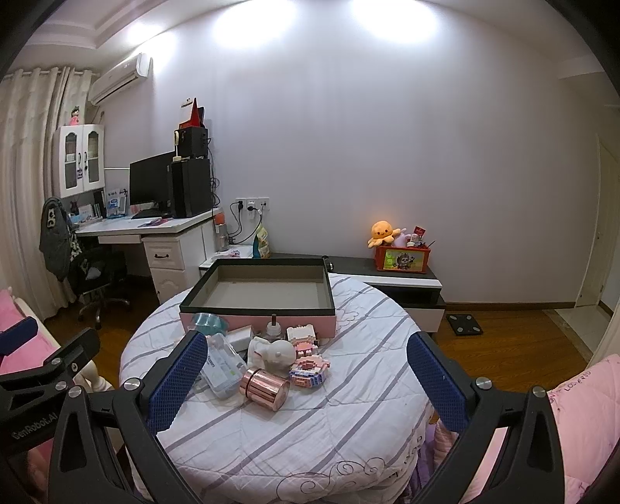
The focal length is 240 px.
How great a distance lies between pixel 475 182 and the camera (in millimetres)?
1278

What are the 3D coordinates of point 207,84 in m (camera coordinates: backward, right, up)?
(-1.281, -0.730, 1.340)

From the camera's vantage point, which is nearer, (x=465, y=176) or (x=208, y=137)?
(x=465, y=176)

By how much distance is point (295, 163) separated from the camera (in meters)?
1.444

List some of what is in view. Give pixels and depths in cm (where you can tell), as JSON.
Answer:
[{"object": "round table", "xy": [348, 407], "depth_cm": 26.4}, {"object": "copper tin", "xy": [265, 389], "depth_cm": 25.8}, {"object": "white figurine", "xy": [273, 353], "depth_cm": 31.0}, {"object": "red toy crate", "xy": [403, 259], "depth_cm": 135.5}, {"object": "clear dental flosser case", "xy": [223, 368]}, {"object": "low cabinet", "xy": [395, 283], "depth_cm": 125.6}]

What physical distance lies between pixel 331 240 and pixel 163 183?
1292 mm

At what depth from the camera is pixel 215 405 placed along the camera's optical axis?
259 mm

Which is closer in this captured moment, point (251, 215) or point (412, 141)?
point (412, 141)

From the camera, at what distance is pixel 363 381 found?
0.997ft

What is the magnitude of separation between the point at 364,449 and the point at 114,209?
8.338ft

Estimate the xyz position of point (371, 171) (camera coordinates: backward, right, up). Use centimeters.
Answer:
(-139.4, 41.4, 59.8)

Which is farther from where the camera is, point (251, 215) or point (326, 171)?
point (251, 215)

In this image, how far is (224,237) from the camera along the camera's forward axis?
1.592 meters

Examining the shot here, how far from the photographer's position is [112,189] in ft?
5.609

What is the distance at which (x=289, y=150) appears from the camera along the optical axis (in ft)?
4.641

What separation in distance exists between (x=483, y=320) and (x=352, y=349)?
177.1 cm

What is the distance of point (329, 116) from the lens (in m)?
1.297

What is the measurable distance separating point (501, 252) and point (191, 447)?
209.4 centimetres
